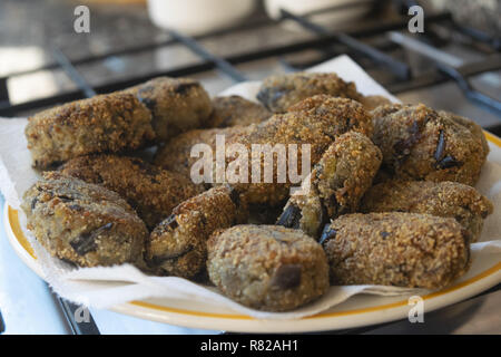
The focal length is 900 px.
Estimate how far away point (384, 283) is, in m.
0.384
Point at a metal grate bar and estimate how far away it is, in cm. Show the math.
Location: (355, 46)
Opposite edges: (281, 10), (410, 73)
Apparent span = √((410 - 281)² + (73 - 10)²) = 144 px
True span ≈ 9.9 cm
Distance = focal length × true span / apparent span = 900 × 9.9 / 144 = 61.9 cm
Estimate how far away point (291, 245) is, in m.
0.380
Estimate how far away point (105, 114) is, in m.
0.466
